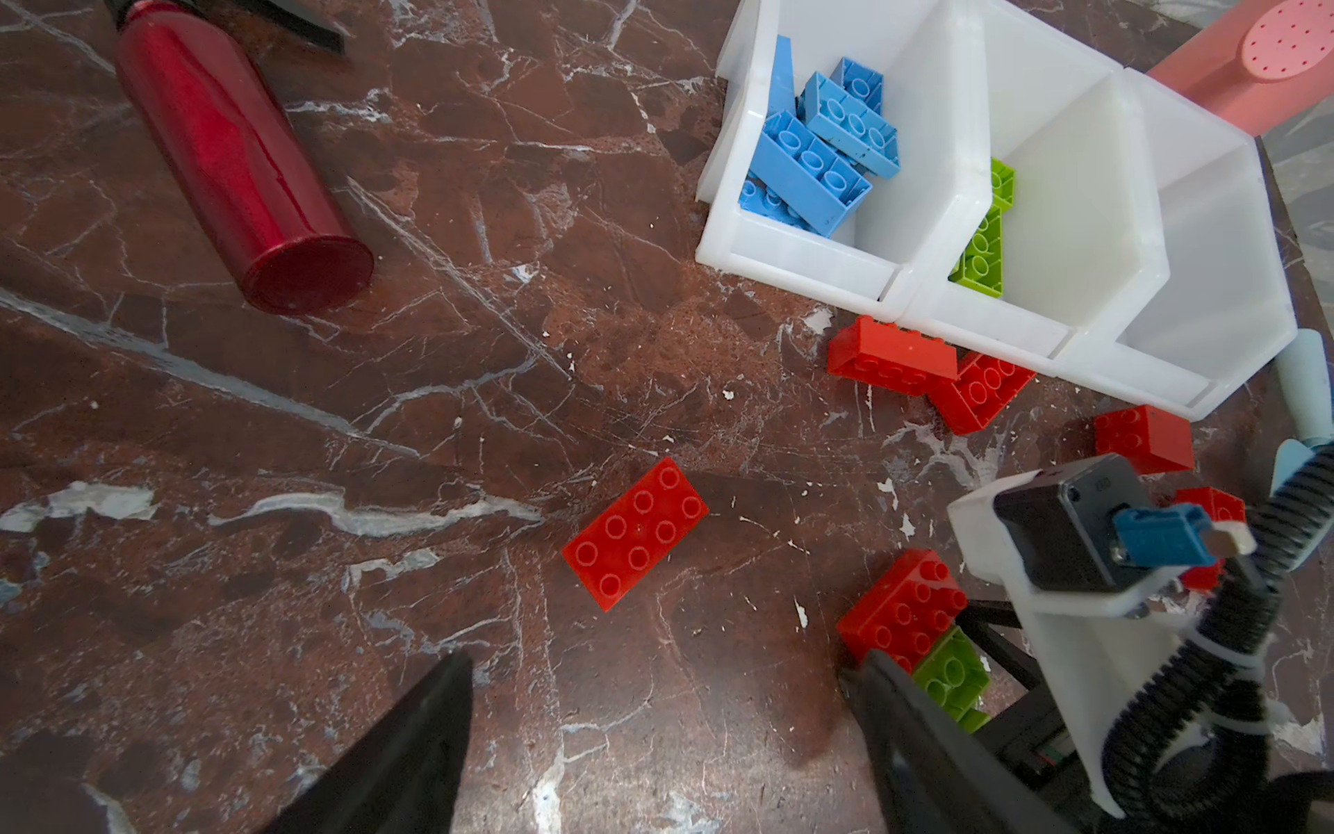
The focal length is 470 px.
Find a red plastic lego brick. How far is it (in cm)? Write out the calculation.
Pixel: (618, 548)
Edge pixels: (583, 582), (690, 486)
Size in the image = sqrt((690 - 583)^2 + (582 - 486)^2) = 144 px
Real size ≈ 6.2 cm
Depth = focal length * real size / size in the image = 470 * 6.2 / 144 = 20.2 cm
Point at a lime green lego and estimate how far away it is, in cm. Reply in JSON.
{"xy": [952, 675], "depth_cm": 24.8}
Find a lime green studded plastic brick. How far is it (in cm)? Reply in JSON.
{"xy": [975, 273], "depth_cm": 29.7}
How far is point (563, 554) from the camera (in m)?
0.200
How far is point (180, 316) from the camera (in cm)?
19.8
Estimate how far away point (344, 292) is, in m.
0.209
